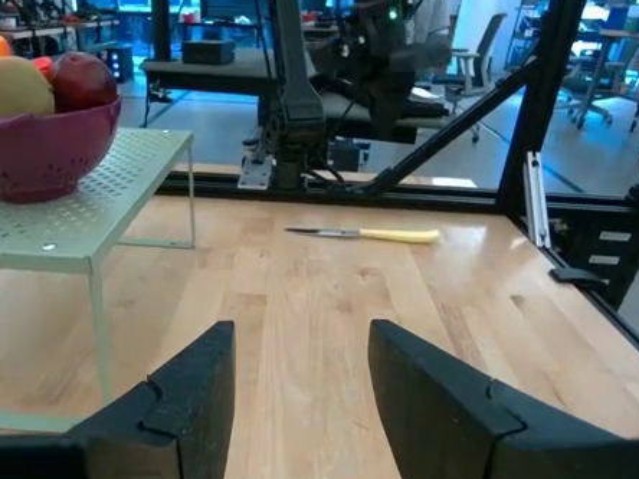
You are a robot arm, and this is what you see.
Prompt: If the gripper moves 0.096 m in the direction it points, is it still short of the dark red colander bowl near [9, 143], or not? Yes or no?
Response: yes

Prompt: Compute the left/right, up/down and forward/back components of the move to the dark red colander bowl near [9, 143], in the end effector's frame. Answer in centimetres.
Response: left 16.5 cm, then up 2.3 cm, then forward 19.7 cm

